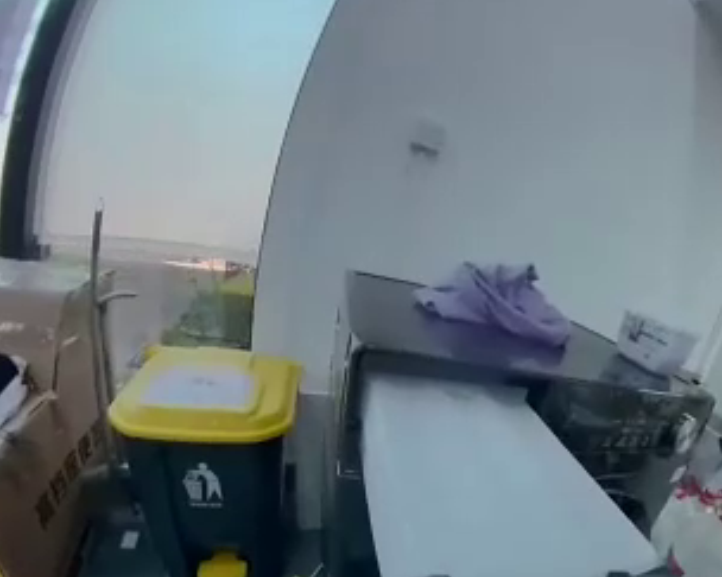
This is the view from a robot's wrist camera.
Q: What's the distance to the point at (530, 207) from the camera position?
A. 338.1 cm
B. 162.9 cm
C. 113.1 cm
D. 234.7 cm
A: C
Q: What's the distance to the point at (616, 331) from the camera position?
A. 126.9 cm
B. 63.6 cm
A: A
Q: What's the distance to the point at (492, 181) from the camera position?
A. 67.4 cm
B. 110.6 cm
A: B
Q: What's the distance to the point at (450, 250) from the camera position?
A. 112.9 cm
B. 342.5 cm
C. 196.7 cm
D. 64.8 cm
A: A
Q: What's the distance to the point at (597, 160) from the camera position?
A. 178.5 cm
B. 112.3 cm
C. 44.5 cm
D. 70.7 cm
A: B
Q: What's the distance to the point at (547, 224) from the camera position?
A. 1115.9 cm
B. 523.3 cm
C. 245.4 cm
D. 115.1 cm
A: D
